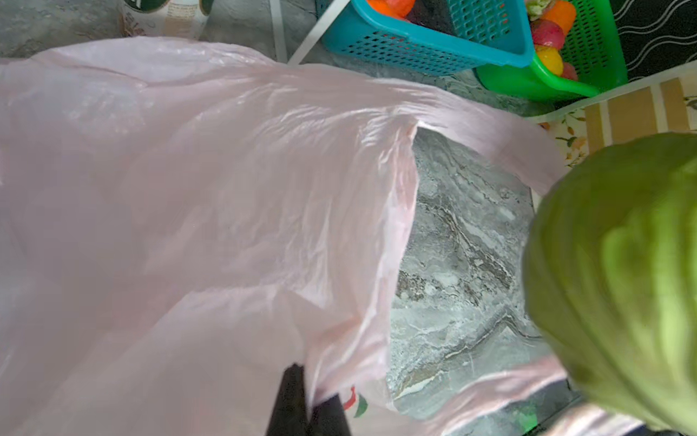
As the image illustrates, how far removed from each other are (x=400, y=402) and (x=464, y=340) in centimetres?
11.0

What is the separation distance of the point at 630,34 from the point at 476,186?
15.07 inches

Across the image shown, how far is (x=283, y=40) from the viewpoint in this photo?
362 millimetres

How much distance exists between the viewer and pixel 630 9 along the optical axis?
0.607 meters

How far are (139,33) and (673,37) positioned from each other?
2.385 ft

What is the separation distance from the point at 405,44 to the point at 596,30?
1.430 ft

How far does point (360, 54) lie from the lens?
0.396 metres

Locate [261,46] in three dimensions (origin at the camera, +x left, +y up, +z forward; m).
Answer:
(0.088, 0.163, 0.346)

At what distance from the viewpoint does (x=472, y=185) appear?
501mm

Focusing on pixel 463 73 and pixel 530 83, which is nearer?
pixel 530 83

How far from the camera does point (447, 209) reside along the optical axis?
0.467 meters

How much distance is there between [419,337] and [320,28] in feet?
1.007

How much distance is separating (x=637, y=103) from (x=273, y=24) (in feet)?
1.516

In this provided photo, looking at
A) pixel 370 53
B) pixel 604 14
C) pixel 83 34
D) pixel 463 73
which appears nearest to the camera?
pixel 83 34

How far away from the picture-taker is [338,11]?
0.268 m

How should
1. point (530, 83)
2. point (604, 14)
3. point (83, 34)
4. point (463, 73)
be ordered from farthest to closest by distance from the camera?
1. point (604, 14)
2. point (463, 73)
3. point (530, 83)
4. point (83, 34)

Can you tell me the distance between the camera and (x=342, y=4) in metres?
0.261

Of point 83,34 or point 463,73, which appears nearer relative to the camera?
point 83,34

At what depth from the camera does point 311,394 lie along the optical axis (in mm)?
83

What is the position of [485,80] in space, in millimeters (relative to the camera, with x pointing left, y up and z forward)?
(-198, 192, 541)

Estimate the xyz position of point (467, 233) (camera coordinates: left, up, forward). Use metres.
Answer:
(-0.148, -0.015, 0.481)

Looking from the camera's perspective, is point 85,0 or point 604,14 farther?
point 604,14

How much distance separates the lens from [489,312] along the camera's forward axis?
18.88 inches
